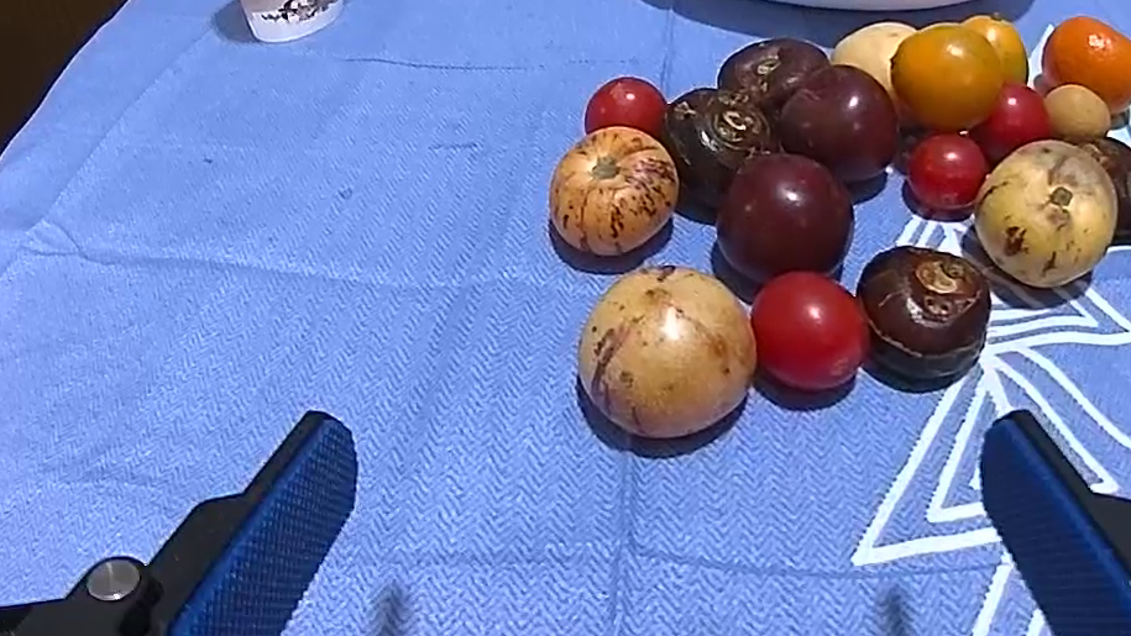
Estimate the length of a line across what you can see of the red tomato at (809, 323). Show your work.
Physical size ≈ 3.0 cm
Endpoints: (809, 272), (809, 390)
Size in the image = 390 - 272 = 118 px
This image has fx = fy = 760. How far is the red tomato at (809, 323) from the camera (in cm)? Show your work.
Distance from the camera = focal length × physical size / size in the image = 760 × 3.0 / 118 = 19.3 cm
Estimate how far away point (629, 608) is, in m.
0.151
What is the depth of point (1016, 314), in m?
0.214
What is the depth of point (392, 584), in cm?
15.3
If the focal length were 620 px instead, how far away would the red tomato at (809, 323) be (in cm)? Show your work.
Distance from the camera = focal length × physical size / size in the image = 620 × 3.0 / 118 = 15.8 cm
